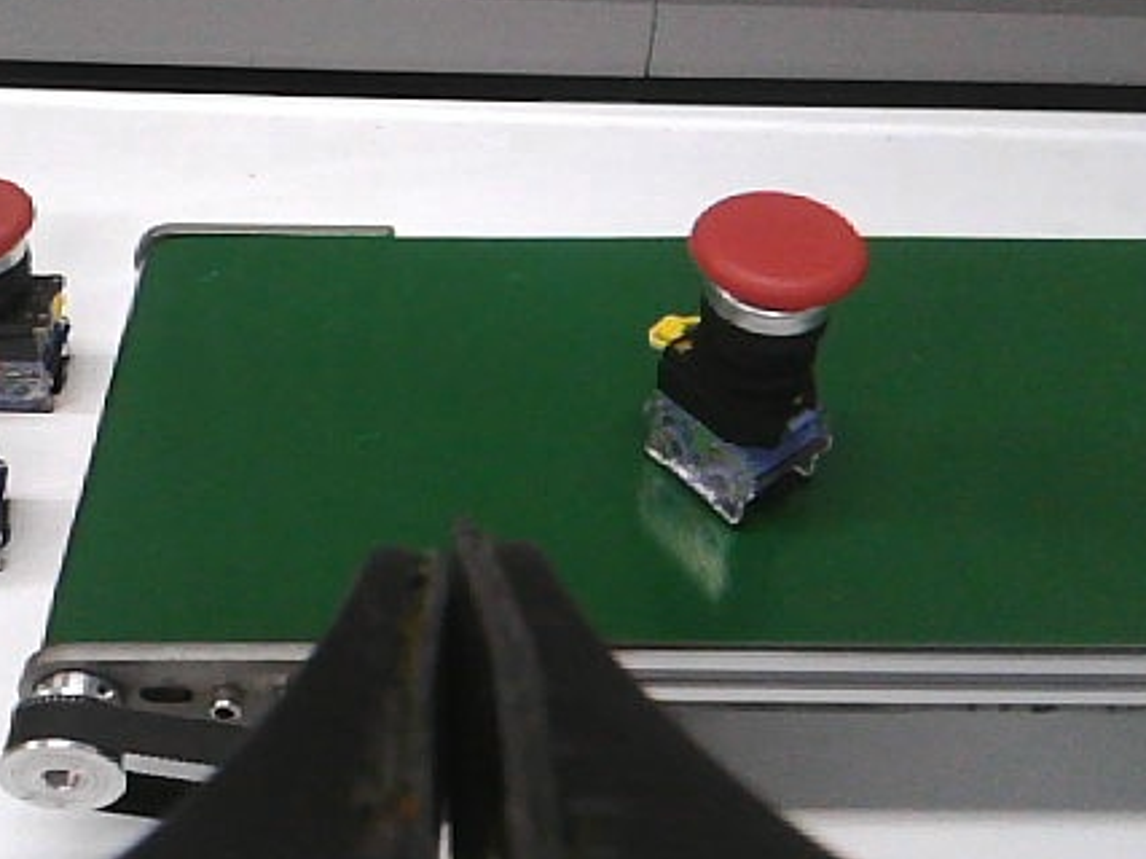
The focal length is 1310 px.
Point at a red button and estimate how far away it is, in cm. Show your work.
Pixel: (782, 253)
Edges: (691, 250), (865, 250)
Apparent size = 865 - 691 = 174 px
Actual size: about 3.8 cm
Depth = focal length * actual size / apparent size = 1310 * 3.8 / 174 = 28.6 cm
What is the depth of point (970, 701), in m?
0.307
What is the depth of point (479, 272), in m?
0.398
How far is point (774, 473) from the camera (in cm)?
32.2
